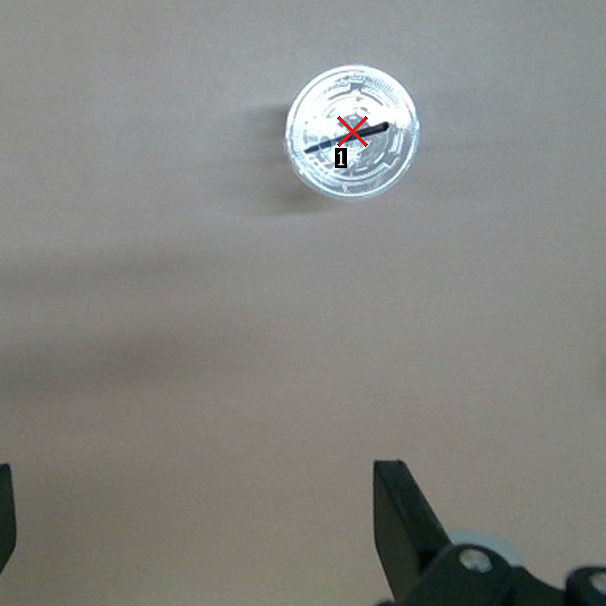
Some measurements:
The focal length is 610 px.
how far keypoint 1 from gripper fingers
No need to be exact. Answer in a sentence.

That's about 13 in.

